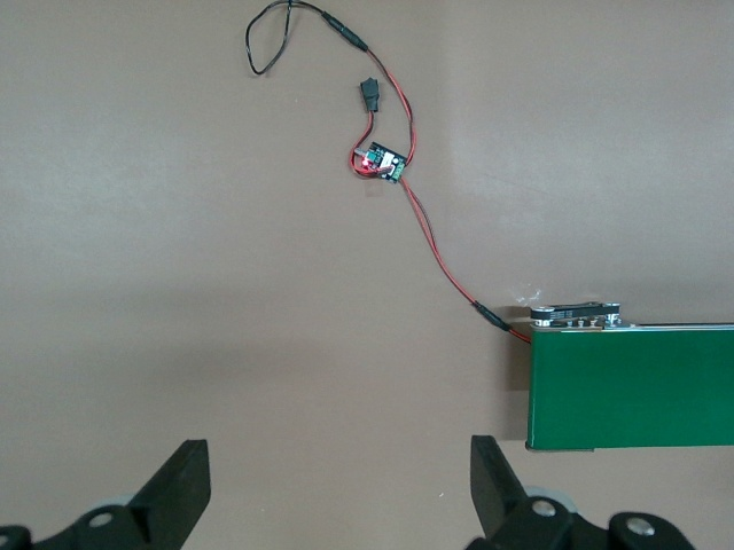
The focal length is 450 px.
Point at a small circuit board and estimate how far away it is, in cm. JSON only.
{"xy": [379, 157], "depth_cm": 55.5}
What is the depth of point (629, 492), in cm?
62.9
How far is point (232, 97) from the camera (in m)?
0.55
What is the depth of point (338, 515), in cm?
62.4
